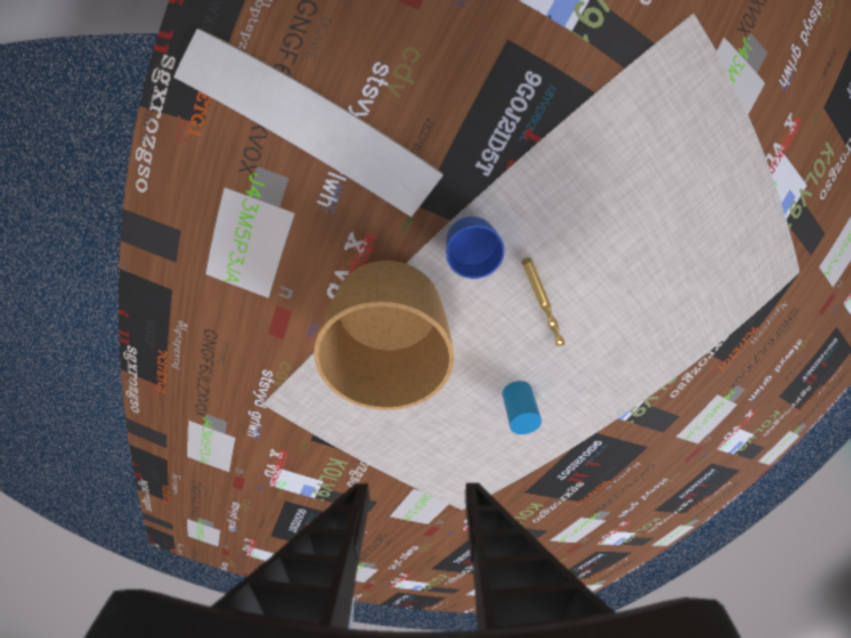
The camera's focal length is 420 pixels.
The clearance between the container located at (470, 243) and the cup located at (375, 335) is 0.7 in.
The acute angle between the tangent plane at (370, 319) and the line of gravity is 90 degrees.
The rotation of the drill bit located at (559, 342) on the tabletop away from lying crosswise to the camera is 62 degrees.
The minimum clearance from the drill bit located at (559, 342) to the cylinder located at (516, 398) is 1.7 in.
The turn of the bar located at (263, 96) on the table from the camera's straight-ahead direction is 51 degrees.
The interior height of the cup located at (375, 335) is 2.2 in.
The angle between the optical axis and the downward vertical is 34 degrees.
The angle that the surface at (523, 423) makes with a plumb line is 89 degrees.
